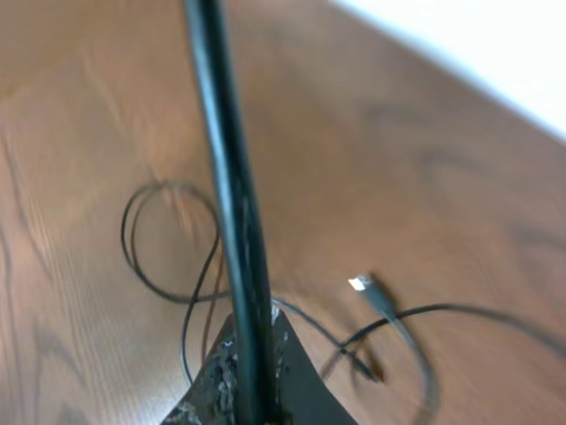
Q: How far does the point at <96, 79> lie from the point of view of this shot?
(A) 60.6 cm
(B) 112.6 cm
A: (A) 60.6 cm
Q: Distance of the point at <96, 79> relative to the point at <72, 347>?
(A) 42.6 cm
(B) 28.6 cm
A: (A) 42.6 cm
Q: What's the distance from my viewpoint to the point at <368, 250>?
(A) 37.9 cm
(B) 74.6 cm
(C) 19.3 cm
A: (A) 37.9 cm
Q: What's the range from the camera to the point at <363, 307>?
(A) 35.9 cm
(B) 24.9 cm
A: (A) 35.9 cm
Q: The point at <255, 177> is how far from the camera?
(A) 44.7 cm
(B) 29.3 cm
A: (A) 44.7 cm
Q: I want to know how far the point at <434, 253> is from the camera.
(A) 16.8 cm
(B) 36.3 cm
(C) 78.5 cm
(D) 169.8 cm
A: (B) 36.3 cm
Q: Distance between the point at <363, 307> and the point at <368, 250> please
(A) 3.1 cm
(B) 5.5 cm
(C) 9.7 cm
A: (B) 5.5 cm
Q: What's nearer the camera in this picture, the point at <478, 377> or the point at <72, 347>?
(A) the point at <72, 347>
(B) the point at <478, 377>
A: (B) the point at <478, 377>
